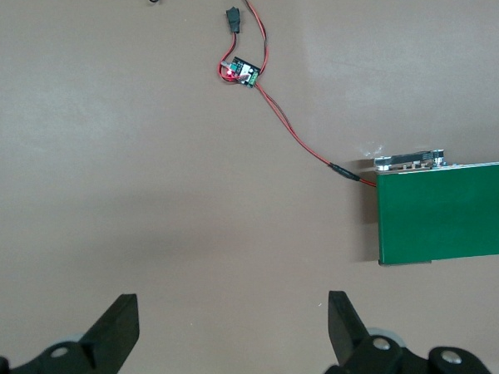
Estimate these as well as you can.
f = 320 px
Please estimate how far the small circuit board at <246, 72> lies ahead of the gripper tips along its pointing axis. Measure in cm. 39.3 centimetres
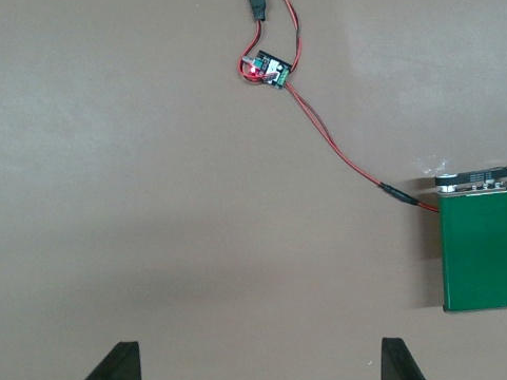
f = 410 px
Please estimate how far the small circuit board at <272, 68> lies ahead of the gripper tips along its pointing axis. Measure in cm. 39.8 centimetres
